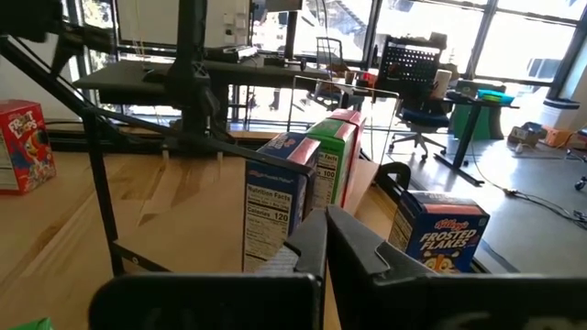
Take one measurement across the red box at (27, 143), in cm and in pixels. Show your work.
Actual size ≈ 13.1 cm
Edge pixels: (27, 101), (27, 191)
Size in pixels = 191 − 101 = 90 px
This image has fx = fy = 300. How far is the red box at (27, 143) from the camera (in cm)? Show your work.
Distance = focal length × actual size / size in pixels = 300 × 13.1 / 90 = 43.7 cm
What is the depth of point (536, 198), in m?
2.684
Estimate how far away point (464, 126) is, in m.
3.471
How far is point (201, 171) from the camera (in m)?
0.560
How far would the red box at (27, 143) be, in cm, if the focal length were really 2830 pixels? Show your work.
Distance = focal length × actual size / size in pixels = 2830 × 13.1 / 90 = 411.9 cm
